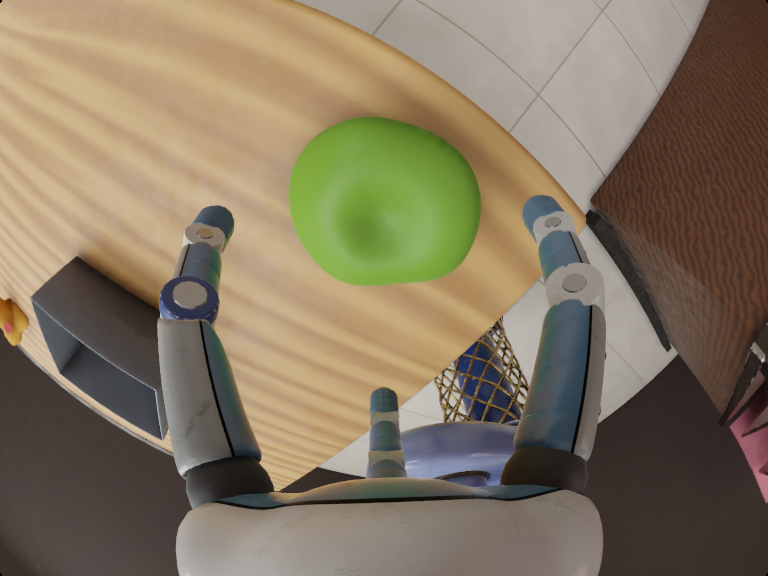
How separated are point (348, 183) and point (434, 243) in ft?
0.198

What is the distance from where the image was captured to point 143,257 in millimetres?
244

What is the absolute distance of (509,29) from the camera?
662mm

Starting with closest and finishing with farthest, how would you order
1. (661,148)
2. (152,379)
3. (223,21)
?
(223,21) → (152,379) → (661,148)

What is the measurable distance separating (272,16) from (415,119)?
0.144 meters

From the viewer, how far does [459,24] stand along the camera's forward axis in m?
0.669

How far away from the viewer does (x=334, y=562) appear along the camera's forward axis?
0.019 meters

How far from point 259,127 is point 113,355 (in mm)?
276

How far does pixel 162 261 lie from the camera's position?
24.9cm

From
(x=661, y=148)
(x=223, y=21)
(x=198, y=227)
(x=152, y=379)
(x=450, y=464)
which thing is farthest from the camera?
(x=661, y=148)

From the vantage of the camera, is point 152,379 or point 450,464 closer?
point 152,379

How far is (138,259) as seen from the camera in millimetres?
245

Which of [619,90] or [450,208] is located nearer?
[450,208]

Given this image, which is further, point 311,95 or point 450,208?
point 311,95

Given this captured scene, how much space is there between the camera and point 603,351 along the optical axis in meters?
0.054

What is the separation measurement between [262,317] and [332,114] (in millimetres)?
216

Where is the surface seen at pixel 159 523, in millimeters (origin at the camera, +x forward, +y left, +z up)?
(1178, 1718, -1803)

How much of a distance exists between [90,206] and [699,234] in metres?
1.381

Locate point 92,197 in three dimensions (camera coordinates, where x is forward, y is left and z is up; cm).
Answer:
(19.5, 33.2, 10.3)

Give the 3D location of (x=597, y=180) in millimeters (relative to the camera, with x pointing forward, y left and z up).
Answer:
(978, -954, 481)

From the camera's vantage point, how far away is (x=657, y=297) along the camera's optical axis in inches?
44.90

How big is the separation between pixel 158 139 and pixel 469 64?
99.5cm

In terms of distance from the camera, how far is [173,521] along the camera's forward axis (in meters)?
1.269
